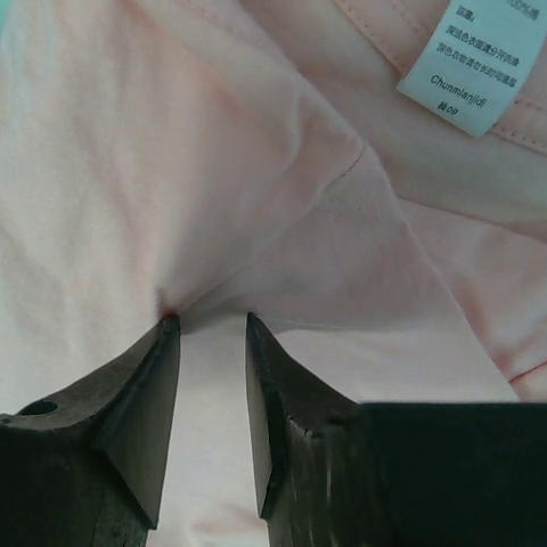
Input: Using the white neck label at (479, 57) as the anchor, say whether the cloth at (212, 321) is right or left of it in the image.
Output: Left.
Input: If the robot picked up the white neck label at (479, 57) and carried it over to the cloth at (212, 321), would it move up or down in the image?
Output: Down.
Input: If the gripper moves 1 cm straight forward, do its fingertips undershoot the position level with the white neck label at (479, 57)? Reply YES or NO.
Output: YES.
